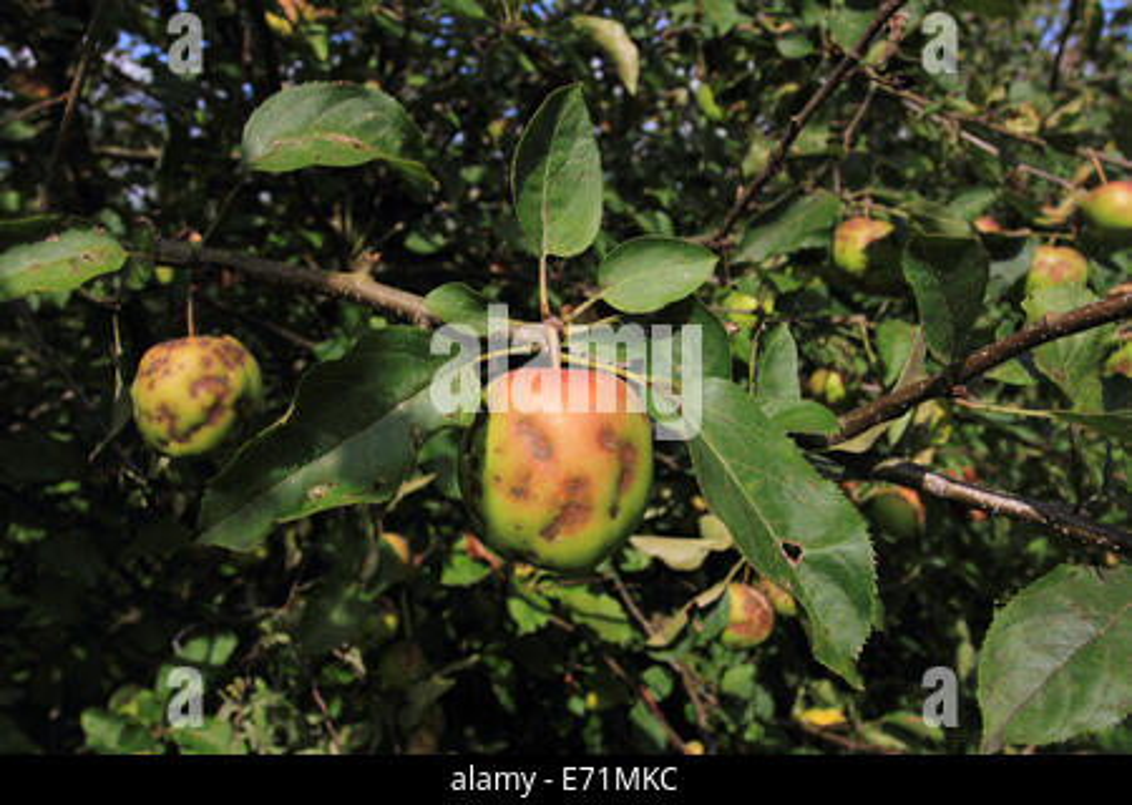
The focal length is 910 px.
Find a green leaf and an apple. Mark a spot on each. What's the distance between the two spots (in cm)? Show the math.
Green leaf: at (788, 521), depth ≈ 24.1 cm
Apple: at (559, 466), depth ≈ 25.7 cm
Difference across the image ≈ 6.2 cm
Depth difference = 25.7 - 24.1 = 1.6 cm
Total distance = sqrt(difference across the image^2 + depth difference^2) = sqrt(6.2^2 + 1.6^2) = 6.4 cm
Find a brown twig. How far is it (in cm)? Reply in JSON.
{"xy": [298, 277], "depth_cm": 31.5}
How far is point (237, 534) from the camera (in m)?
0.243
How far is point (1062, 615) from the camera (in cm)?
28.1
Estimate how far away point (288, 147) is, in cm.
31.2
